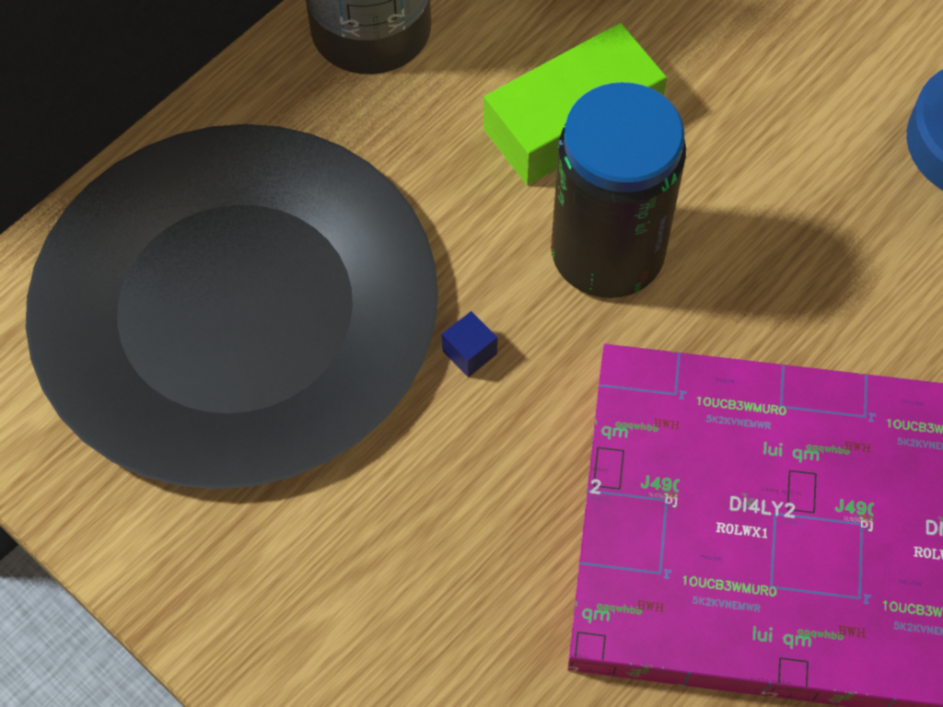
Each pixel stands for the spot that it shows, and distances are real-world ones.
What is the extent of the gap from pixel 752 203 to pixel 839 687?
1.125 feet

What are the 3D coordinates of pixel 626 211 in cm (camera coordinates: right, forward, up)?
(9.3, 96.6, 8.5)

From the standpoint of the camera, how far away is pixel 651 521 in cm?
97.2

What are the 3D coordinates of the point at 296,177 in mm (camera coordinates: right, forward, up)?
(-120, 1102, 120)

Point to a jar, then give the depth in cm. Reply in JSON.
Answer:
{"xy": [616, 189], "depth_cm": 95.0}

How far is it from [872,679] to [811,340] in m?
0.235

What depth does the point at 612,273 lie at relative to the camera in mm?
1036

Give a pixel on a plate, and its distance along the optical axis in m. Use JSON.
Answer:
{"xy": [231, 306], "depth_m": 1.067}

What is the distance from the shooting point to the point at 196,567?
0.992 meters

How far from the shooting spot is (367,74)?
1152 mm

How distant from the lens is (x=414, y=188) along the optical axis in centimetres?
111.0

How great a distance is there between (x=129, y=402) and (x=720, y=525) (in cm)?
38.0

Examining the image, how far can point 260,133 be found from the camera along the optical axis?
1111 mm

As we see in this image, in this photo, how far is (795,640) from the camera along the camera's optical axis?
0.940 m

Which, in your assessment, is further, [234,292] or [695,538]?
[234,292]

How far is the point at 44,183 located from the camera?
1.468 m

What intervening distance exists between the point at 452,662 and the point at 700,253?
0.325 meters

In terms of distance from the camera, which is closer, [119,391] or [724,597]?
[724,597]

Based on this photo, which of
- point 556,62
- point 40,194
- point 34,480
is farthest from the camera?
point 40,194
